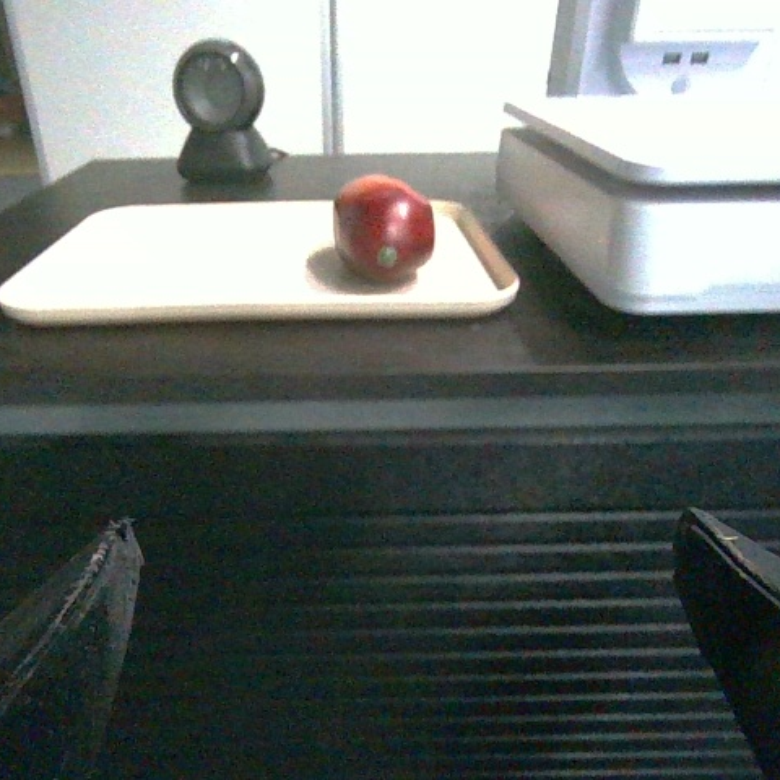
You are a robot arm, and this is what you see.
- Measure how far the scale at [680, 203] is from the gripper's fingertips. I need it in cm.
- About 27.0 centimetres straight-line.
